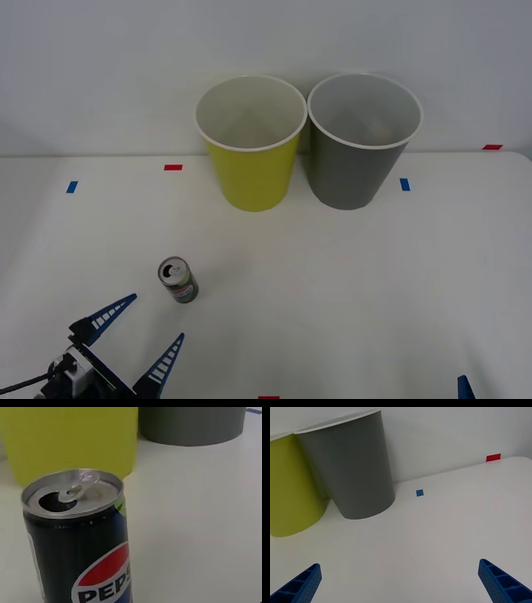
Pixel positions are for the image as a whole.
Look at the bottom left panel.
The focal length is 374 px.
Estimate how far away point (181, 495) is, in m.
0.403
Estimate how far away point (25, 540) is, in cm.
34.8
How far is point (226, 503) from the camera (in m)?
0.380
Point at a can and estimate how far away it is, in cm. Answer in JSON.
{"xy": [81, 570], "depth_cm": 18.2}
